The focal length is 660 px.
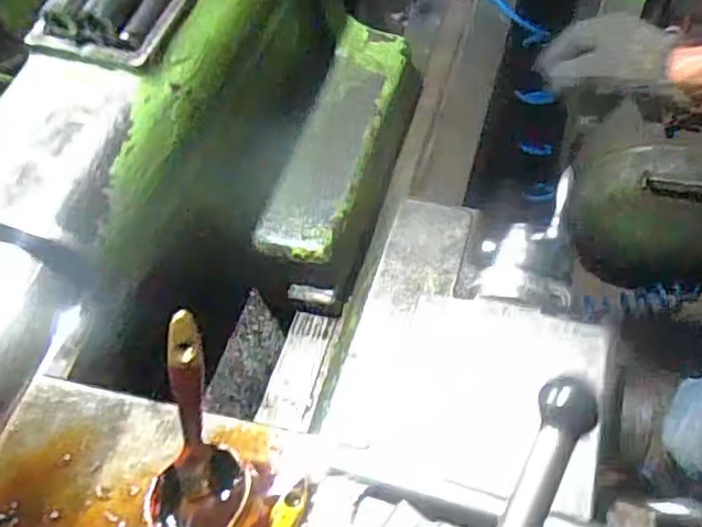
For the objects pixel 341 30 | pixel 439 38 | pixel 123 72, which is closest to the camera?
pixel 123 72

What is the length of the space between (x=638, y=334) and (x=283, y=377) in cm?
100.4

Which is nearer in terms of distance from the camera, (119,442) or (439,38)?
(119,442)

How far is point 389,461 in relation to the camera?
0.51 meters

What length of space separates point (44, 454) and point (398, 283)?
0.960 feet

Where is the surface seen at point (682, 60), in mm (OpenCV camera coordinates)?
(275, -169, 505)

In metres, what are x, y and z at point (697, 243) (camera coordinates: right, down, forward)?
(0.762, -0.044, 1.348)

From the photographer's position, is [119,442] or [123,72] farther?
[119,442]

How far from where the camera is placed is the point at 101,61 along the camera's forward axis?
45.0 centimetres

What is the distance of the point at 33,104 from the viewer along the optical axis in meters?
0.45

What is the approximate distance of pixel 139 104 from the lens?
0.45m

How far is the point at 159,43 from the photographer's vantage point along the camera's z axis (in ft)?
1.51

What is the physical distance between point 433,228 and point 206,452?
292 millimetres

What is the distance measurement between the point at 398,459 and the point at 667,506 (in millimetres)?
282

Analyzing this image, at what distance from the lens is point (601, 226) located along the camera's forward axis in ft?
4.20

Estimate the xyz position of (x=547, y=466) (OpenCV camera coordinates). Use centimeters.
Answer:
(7.1, 7.3, 23.3)

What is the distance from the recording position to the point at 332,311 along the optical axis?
2.162ft

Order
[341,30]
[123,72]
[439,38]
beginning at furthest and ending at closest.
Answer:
[439,38] → [341,30] → [123,72]

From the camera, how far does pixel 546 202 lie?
107.9 cm

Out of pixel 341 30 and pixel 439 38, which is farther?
pixel 439 38

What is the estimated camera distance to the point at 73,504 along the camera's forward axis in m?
0.51

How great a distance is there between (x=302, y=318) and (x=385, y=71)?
273mm

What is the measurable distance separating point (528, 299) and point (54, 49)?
1.143 feet
